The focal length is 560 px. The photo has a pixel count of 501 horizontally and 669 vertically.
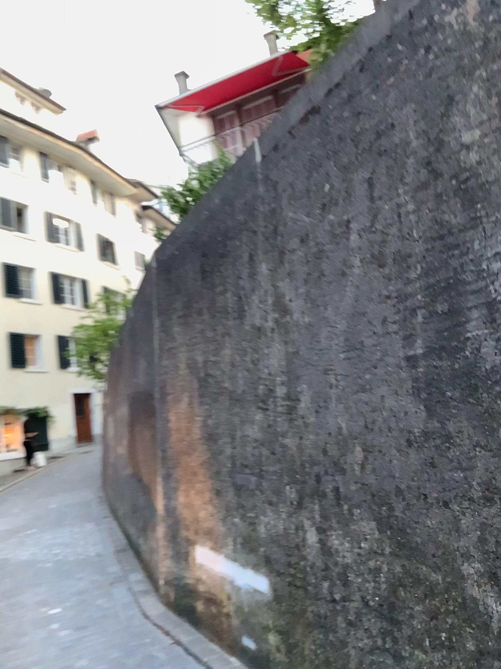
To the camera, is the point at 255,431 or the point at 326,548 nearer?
the point at 326,548

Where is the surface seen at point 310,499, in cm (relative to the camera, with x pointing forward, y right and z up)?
(255, 28, -78)

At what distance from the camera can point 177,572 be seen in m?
3.84

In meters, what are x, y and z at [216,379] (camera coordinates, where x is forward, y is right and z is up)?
(3.43, -0.20, -0.32)

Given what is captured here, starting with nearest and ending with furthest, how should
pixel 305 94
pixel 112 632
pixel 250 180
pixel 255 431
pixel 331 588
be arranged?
pixel 331 588 → pixel 305 94 → pixel 255 431 → pixel 250 180 → pixel 112 632

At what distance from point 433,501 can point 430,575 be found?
0.81ft

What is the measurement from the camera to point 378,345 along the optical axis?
2234 millimetres

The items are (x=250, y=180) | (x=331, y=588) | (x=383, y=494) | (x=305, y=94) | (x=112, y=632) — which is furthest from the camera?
(x=112, y=632)

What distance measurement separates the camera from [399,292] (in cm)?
215

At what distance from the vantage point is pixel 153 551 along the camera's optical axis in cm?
439

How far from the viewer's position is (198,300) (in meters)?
3.74

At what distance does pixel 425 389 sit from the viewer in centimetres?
202

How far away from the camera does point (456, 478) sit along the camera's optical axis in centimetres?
187

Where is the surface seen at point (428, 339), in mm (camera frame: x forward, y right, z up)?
(2020, 643, -45)

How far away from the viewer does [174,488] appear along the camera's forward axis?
395 cm

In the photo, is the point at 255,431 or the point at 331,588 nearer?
the point at 331,588

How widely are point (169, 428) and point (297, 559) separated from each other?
5.57 ft

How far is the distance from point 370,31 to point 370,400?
1.56 metres

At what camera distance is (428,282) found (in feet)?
6.66

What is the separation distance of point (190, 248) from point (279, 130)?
122 centimetres

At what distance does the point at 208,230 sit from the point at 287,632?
235 cm

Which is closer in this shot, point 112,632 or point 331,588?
point 331,588

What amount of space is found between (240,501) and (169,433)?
3.60ft
